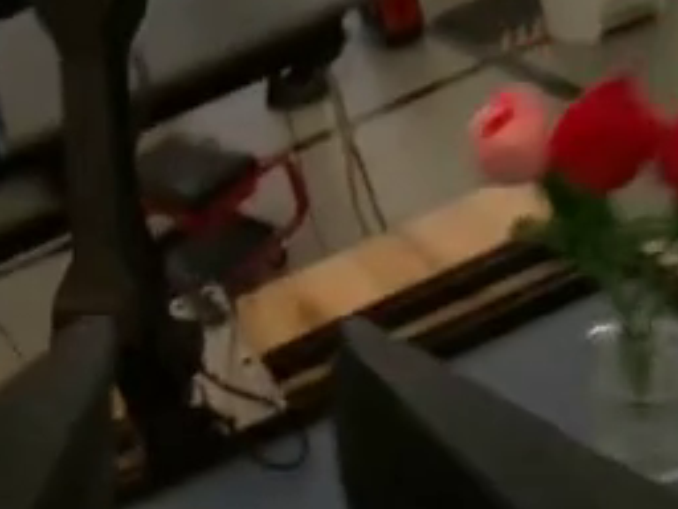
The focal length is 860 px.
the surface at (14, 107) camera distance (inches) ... 38.5
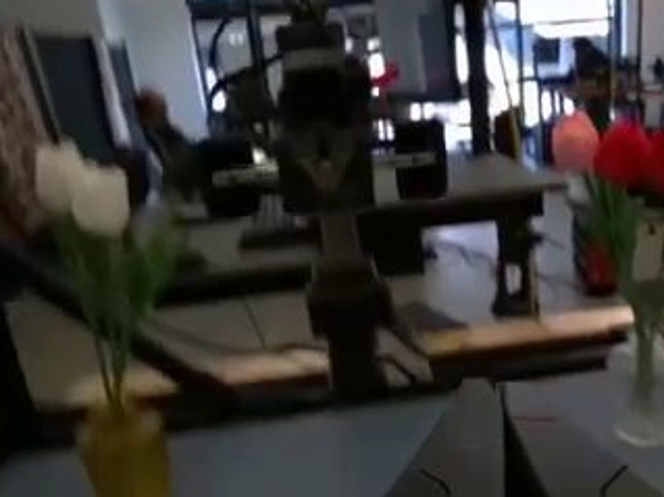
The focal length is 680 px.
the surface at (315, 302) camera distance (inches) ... 28.5
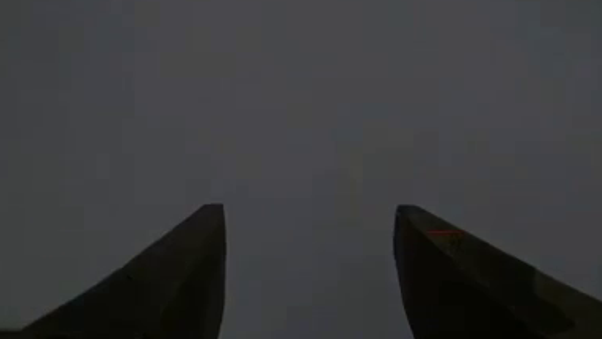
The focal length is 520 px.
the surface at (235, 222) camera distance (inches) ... 8.4
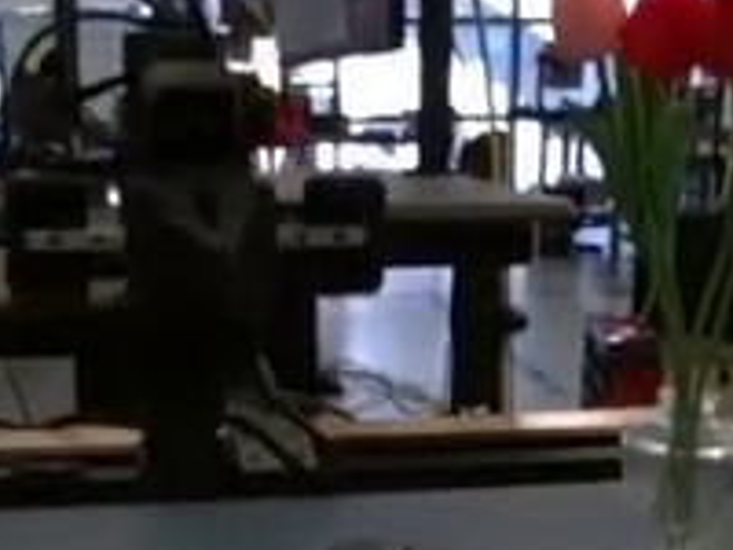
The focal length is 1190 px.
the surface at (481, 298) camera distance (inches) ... 54.4
